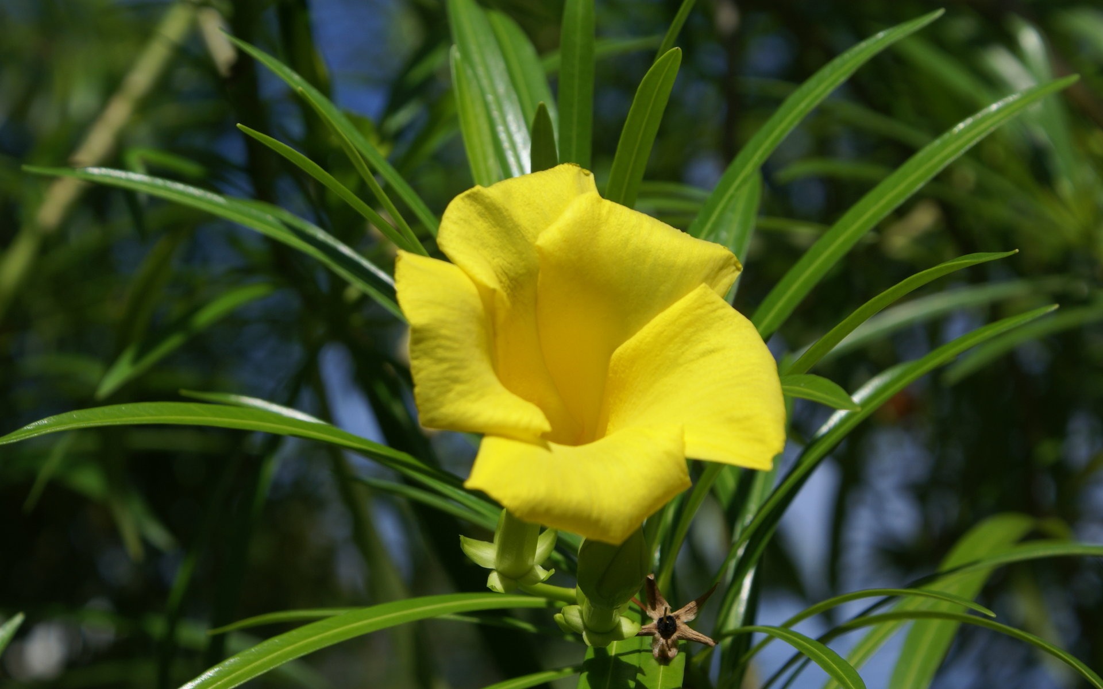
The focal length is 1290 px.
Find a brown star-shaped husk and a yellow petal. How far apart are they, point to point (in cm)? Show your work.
Brown star-shaped husk: at (670, 622), depth ≈ 19.2 cm
Yellow petal: at (514, 268), depth ≈ 18.2 cm
Gap in the image plane ≈ 5.7 cm
Depth gap = 19.2 - 18.2 = 1.0 cm
Distance = √(gap in the image plane² + depth gap²) = √(5.7² + 1.0²) = 5.8 cm
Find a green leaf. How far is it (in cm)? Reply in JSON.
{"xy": [259, 223], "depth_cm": 23.0}
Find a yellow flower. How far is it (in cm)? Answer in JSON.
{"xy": [585, 353], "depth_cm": 19.0}
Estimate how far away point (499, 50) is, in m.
0.250
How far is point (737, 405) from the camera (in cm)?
16.9
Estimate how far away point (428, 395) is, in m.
0.161
